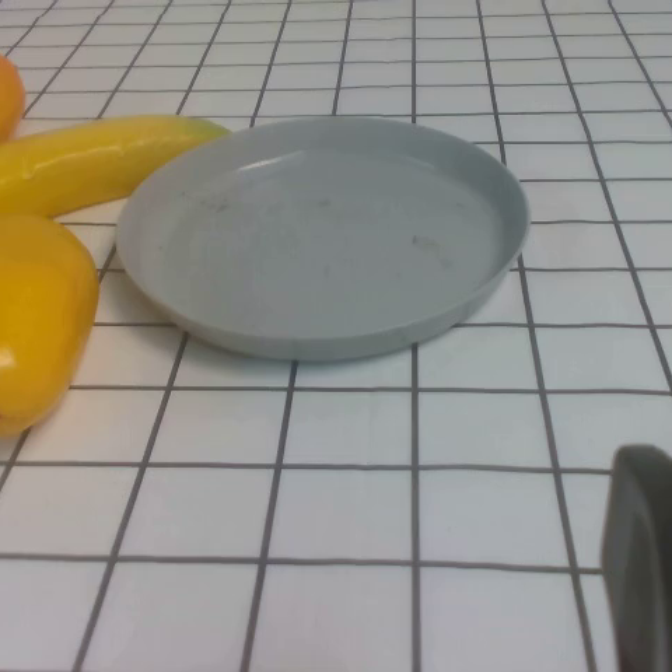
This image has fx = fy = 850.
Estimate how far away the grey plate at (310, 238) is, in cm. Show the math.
True size ≈ 18.8 cm
Opposite edges: (118, 238), (524, 238)
Size in the image = 524 - 118 = 406 px
Distance = focal length × true size / size in the image = 850 × 18.8 / 406 = 39.4 cm
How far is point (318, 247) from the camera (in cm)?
40.7
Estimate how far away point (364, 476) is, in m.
0.301
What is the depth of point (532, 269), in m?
0.392
